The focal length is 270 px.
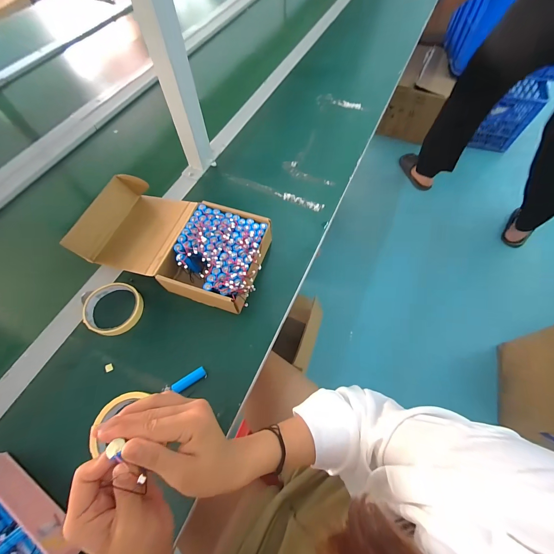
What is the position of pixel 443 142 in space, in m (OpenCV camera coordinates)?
(0.856, -0.690, 1.397)

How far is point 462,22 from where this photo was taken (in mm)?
1542

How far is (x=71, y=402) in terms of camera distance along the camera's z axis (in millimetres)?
391

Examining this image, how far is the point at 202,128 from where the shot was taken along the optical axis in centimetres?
53.8

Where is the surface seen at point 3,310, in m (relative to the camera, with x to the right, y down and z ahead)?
(-0.683, 0.085, 0.681)

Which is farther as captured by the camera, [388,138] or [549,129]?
[388,138]

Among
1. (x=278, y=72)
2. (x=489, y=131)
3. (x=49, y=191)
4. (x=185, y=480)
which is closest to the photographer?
(x=185, y=480)

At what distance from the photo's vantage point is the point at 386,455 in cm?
29.6

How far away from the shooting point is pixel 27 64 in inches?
32.53

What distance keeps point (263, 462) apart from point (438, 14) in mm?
2592

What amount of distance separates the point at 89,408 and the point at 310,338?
676 millimetres

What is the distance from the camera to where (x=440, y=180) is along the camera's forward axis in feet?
5.229

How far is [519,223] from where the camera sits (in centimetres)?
133.9

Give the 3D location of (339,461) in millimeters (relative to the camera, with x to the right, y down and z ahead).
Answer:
(74, 220, 324)

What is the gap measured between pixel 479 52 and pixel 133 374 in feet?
4.955

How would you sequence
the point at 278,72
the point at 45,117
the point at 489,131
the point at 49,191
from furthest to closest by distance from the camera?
the point at 489,131 → the point at 45,117 → the point at 278,72 → the point at 49,191

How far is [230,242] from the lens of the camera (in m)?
0.446

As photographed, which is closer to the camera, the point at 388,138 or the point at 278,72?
the point at 278,72

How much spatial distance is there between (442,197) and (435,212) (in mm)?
95

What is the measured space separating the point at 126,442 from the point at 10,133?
112.9 centimetres

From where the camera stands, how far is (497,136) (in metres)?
1.763

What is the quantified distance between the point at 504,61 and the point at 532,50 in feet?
0.258

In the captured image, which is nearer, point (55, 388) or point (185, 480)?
point (185, 480)
